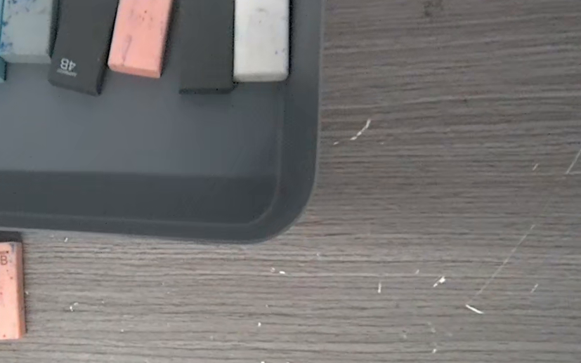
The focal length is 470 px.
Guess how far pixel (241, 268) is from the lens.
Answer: 8.8 inches.
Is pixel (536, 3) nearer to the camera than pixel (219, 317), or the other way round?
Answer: Pixel (219, 317).
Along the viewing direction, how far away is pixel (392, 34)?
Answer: 9.8 inches.
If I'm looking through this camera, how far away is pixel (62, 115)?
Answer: 8.6 inches.
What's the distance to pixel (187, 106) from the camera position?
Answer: 9.0 inches.
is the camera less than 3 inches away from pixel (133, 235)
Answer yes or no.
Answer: No.
